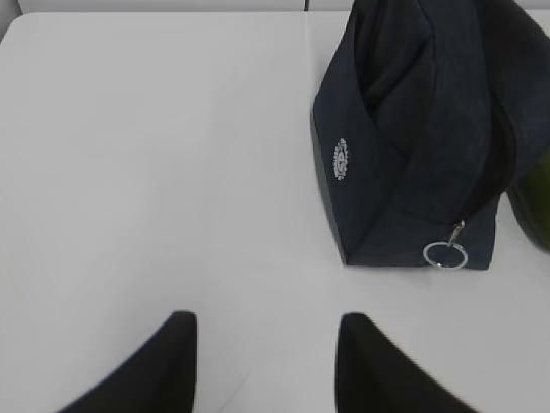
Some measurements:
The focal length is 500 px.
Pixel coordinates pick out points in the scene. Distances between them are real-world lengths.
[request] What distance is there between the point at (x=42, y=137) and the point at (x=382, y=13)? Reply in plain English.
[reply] I get 35.4 centimetres.
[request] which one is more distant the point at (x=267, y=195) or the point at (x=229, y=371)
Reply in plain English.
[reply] It would be the point at (x=267, y=195).
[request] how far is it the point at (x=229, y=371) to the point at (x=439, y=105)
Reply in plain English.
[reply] I'd say 22.4 centimetres.
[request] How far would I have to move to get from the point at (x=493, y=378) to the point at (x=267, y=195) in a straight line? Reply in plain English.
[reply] ~23.2 centimetres
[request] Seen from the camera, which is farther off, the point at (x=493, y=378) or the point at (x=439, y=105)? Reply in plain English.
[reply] The point at (x=493, y=378) is the farther one.
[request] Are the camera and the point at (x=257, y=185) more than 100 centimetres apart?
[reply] No
